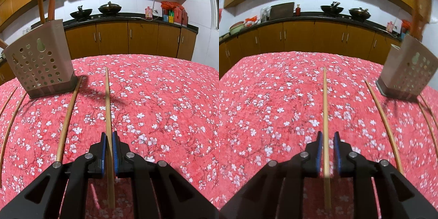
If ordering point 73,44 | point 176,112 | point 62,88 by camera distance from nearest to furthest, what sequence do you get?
point 176,112, point 62,88, point 73,44

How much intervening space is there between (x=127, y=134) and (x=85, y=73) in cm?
18.5

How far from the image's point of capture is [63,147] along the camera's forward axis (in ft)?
0.41

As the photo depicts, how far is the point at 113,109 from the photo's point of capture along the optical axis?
160 millimetres

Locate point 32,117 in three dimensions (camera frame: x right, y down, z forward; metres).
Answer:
(-0.153, 0.016, 0.163)

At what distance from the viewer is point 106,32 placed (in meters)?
0.99

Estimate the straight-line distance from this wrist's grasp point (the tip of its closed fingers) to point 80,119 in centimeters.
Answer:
5.6

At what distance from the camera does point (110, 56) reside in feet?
0.98

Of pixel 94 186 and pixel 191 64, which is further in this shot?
pixel 191 64

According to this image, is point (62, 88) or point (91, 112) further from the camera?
point (62, 88)

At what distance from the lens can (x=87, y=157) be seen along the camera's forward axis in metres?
0.08

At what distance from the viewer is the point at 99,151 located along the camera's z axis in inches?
3.42

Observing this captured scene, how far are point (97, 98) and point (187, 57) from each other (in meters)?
1.89

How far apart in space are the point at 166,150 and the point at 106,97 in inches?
5.04

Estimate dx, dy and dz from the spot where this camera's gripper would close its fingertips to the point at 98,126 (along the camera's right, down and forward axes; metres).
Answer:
(-0.017, -0.012, 0.014)

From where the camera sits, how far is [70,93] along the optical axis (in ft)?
0.64

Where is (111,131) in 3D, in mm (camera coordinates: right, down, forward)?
(3, 28, 134)

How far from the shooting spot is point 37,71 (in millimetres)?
155

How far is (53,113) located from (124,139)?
0.420 feet

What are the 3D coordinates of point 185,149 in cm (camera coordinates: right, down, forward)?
(10.3, 5.4, 10.5)

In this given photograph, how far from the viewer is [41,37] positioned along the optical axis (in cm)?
10.6

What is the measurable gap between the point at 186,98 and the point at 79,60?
1.036ft

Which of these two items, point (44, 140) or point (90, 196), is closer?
point (90, 196)

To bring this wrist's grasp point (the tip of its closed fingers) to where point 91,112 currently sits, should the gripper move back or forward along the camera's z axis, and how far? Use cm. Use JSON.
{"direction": "forward", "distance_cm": 3.2}

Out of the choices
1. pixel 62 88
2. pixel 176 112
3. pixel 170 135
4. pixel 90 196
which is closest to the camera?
pixel 90 196

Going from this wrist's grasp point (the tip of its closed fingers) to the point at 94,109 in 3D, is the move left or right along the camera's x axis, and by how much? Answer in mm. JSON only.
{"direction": "left", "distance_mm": 24}

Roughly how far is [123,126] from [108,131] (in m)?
0.02
